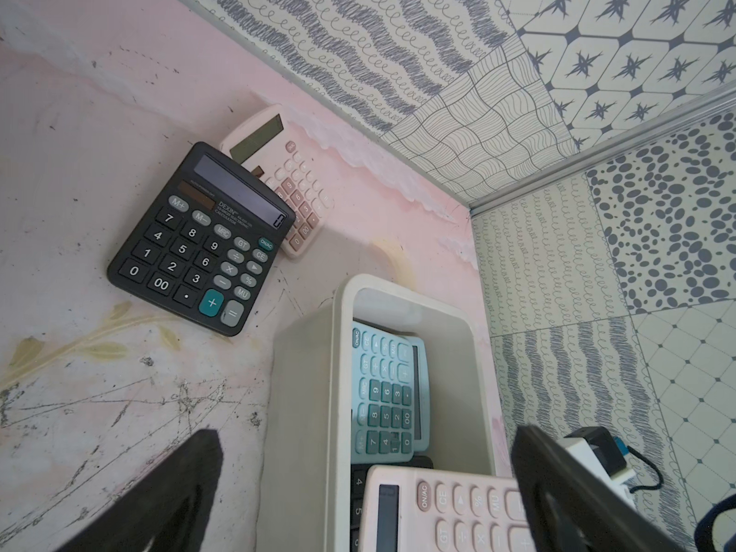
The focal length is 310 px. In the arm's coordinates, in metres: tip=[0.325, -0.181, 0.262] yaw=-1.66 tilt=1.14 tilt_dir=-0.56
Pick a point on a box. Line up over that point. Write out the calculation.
Box: pixel (298, 407)
Where the gripper would land: (158, 443)
Offset right in the image ≈ 0.080 m
Offset up in the image ≈ 0.024 m
Image right, in the arm's axes = (cos(yaw), sin(yaw)) = (cos(-1.66), sin(-1.66)) = (-0.089, -0.996)
Image up, in the arm's axes = (-sin(yaw), cos(yaw)) = (0.996, -0.089)
Move = offset right × image right + offset up × image up = 0.080 × (-0.089, -0.996) + 0.024 × (0.996, -0.089) = (0.017, -0.082) m
New position = tip + move = (0.325, -0.181) + (0.017, -0.082) = (0.342, -0.263) m
Distance to move = √(0.017² + (-0.082)²) = 0.084 m
Lined up before the move (within 0.02 m)? 0.084 ≥ 0.02, so no
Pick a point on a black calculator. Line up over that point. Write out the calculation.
Black calculator: pixel (202, 239)
Where the gripper would land: (158, 443)
Offset right in the image ≈ -0.012 m (as if seen from straight overhead; perspective puts the point's pixel right of the landing spot)
Offset up in the image ≈ 0.161 m
Image right, in the arm's axes = (cos(yaw), sin(yaw)) = (cos(-1.66), sin(-1.66)) = (-0.089, -0.996)
Image up, in the arm's axes = (-sin(yaw), cos(yaw)) = (0.996, -0.089)
Move = offset right × image right + offset up × image up = -0.012 × (-0.089, -0.996) + 0.161 × (0.996, -0.089) = (0.161, -0.002) m
New position = tip + move = (0.325, -0.181) + (0.161, -0.002) = (0.486, -0.183) m
Distance to move = √(0.161² + (-0.002)²) = 0.161 m
Lined up before the move (within 0.02 m)? 0.161 ≥ 0.02, so no
